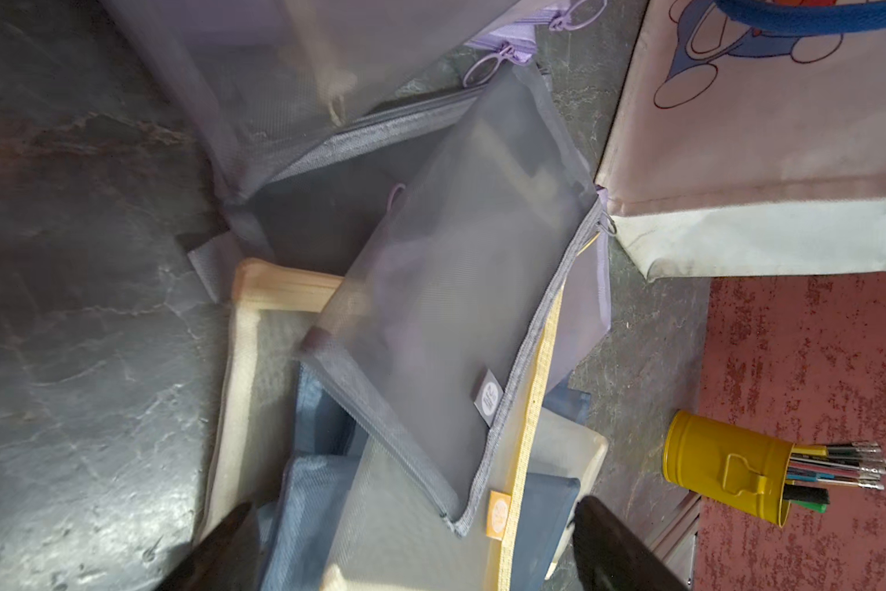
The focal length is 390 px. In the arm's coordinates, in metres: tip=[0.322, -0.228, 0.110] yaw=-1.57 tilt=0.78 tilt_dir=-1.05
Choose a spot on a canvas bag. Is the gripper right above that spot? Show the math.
Canvas bag: at (790, 156)
Spot straight below the gripper: (281, 408)
Error right in the picture ≈ 0.284 m
Error up in the picture ≈ 0.116 m
Picture right, in the arm's axes = (cos(yaw), sin(yaw)) = (cos(-1.57), sin(-1.57)) = (0.001, -1.000)
Picture up, in the arm's axes = (-sin(yaw), cos(yaw)) = (1.000, 0.001)
Move = error right × picture right + error up × picture up = 0.284 × (0.001, -1.000) + 0.116 × (1.000, 0.001) = (0.116, -0.284) m
Target = tip + move = (0.322, -0.228) + (0.116, -0.284) = (0.438, -0.512) m
Length of the move = √(0.116² + (-0.284)²) = 0.307 m
Lined up (within 0.02 m)? 0.307 ≥ 0.02, so no
